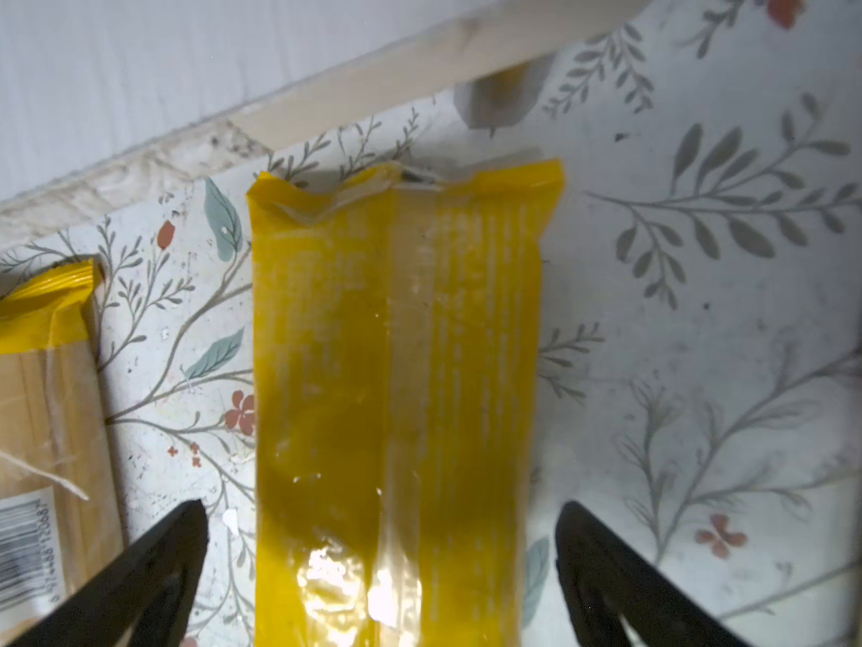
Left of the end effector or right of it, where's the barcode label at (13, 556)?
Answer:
left
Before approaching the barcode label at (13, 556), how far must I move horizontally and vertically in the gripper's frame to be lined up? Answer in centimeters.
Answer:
12.0 cm to the left; 3.2 cm down
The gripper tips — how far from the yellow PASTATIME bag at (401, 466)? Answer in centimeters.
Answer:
approx. 1.5 cm
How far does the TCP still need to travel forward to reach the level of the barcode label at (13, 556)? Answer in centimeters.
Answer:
approx. 1.2 cm
